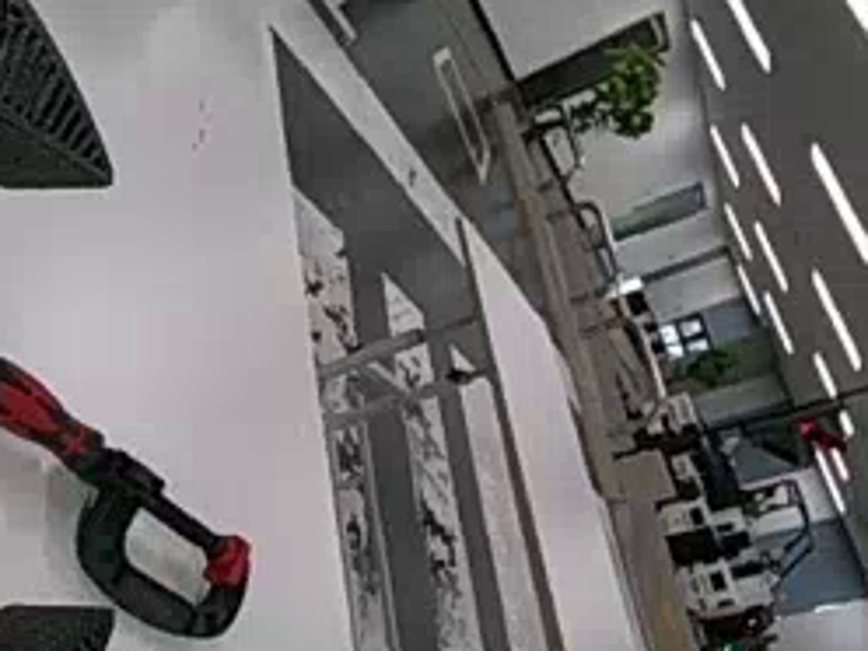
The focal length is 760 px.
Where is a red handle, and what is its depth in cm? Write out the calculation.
Location: (1, 386)
Edges: (11, 433), (42, 386)
Size in the image = √((42 - 11)² + (433 - 386)²) = 56 px
Actual size ≈ 2.4 cm
Depth = focal length × actual size / size in the image = 760 × 2.4 / 56 = 32.6 cm
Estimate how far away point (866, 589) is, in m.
11.18
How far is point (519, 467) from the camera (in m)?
1.25
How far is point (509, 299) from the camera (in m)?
1.63
